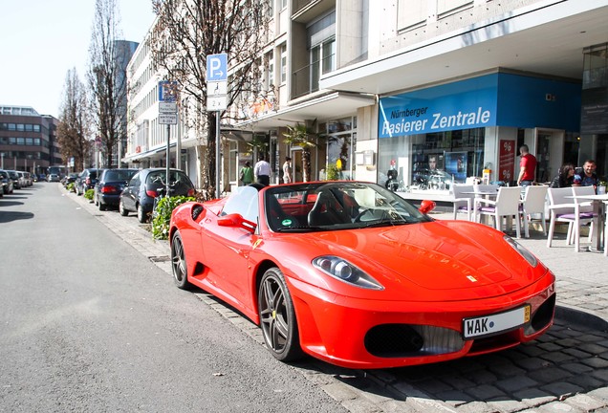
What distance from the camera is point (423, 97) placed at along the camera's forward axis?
14.6 meters

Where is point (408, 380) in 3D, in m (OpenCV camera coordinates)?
(0.68, 1.13, 3.18)

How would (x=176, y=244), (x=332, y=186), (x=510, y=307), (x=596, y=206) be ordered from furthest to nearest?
(x=596, y=206)
(x=176, y=244)
(x=332, y=186)
(x=510, y=307)

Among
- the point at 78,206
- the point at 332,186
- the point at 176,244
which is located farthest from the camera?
the point at 78,206

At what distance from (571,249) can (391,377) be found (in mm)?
5845

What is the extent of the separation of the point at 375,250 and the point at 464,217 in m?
9.35

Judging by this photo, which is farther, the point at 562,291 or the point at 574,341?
the point at 562,291

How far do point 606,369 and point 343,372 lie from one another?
5.81 ft

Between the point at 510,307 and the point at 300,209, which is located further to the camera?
the point at 300,209

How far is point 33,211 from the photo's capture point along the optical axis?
1803 centimetres

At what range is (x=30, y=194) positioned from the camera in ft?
107

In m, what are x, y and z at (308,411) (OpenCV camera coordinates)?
(0.02, 1.19, 2.84)

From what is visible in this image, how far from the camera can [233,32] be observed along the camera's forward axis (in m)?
11.8

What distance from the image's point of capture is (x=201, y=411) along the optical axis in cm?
287

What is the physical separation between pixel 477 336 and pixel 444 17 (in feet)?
39.3

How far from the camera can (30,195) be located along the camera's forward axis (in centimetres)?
3120

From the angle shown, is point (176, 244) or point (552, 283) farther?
point (176, 244)

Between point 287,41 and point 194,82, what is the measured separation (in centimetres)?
984

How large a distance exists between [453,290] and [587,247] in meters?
5.95

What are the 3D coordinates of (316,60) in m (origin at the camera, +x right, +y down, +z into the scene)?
(0.55, -6.18, 20.72)

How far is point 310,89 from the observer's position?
20828 mm

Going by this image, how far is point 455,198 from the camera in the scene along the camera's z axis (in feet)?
33.8

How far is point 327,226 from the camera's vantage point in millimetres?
4109
